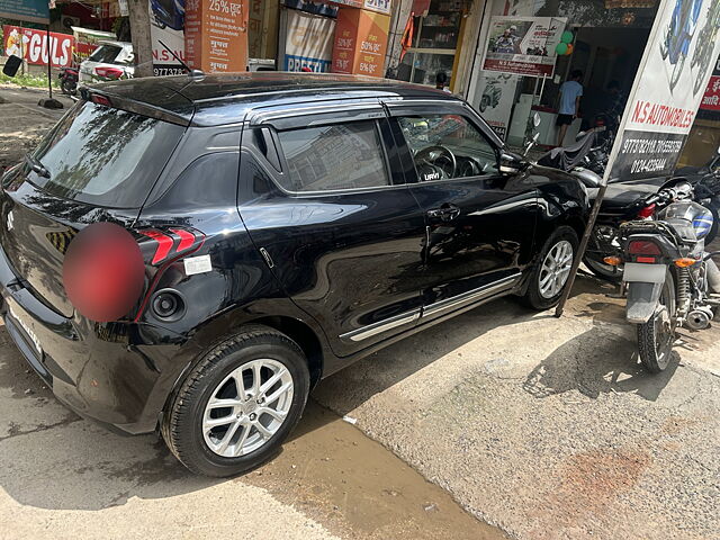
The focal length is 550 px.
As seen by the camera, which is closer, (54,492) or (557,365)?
(54,492)

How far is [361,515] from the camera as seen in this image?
2498mm

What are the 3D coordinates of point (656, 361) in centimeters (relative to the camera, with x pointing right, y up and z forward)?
(197, -61, 363)

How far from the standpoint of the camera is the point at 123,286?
212 centimetres

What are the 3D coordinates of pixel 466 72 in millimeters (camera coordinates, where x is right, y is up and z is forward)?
(2248, 4175, 11555)

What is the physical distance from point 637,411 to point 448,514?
157cm

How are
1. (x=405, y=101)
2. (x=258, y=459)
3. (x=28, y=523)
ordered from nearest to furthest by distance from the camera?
(x=28, y=523) → (x=258, y=459) → (x=405, y=101)

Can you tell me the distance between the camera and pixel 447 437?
307cm

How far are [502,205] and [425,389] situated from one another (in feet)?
4.49

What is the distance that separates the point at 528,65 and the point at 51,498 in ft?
34.9

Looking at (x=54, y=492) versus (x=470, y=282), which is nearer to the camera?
(x=54, y=492)

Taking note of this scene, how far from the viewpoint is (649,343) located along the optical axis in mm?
3531

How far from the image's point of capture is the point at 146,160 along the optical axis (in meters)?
2.38

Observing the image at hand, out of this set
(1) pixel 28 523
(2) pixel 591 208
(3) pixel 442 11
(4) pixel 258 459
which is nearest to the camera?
(1) pixel 28 523

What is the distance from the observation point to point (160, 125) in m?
2.46

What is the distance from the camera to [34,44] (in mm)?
20000

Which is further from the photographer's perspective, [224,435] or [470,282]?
[470,282]

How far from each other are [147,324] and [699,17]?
4878 millimetres

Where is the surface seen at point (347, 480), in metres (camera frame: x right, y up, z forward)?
(-0.06, -1.05, 2.71)

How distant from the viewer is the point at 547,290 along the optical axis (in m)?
4.59

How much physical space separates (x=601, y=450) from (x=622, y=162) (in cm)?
246

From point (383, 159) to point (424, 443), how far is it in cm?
161

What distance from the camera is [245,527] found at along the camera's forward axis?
7.78ft
